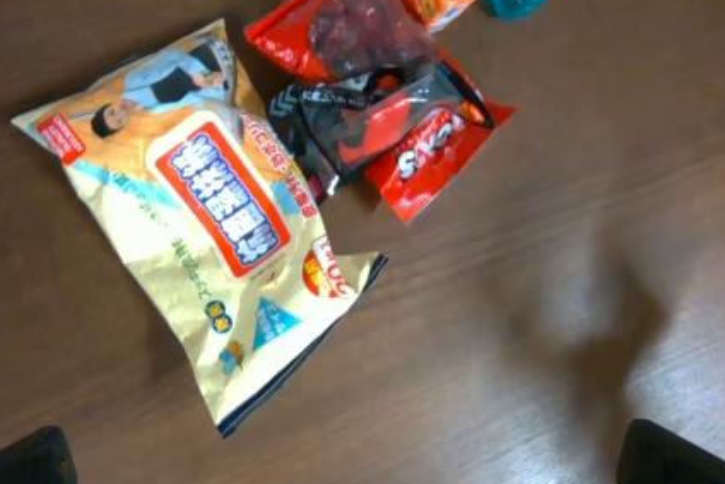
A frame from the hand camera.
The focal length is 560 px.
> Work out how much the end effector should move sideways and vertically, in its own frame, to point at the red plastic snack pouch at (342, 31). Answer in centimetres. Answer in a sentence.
To center the red plastic snack pouch at (342, 31) on the tool axis, the gripper moves 0.5cm left and 4.6cm up.
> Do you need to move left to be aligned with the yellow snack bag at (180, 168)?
yes
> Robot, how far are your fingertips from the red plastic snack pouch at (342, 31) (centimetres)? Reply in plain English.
Straight-line range from the fingertips to the red plastic snack pouch at (342, 31): 30.7cm.
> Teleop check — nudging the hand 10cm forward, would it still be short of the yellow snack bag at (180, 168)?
yes
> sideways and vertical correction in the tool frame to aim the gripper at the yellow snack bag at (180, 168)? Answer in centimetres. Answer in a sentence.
To line the gripper up with the yellow snack bag at (180, 168) in its own frame, it should move 9.7cm left and 2.2cm down.
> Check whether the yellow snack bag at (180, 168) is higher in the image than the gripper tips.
Yes.
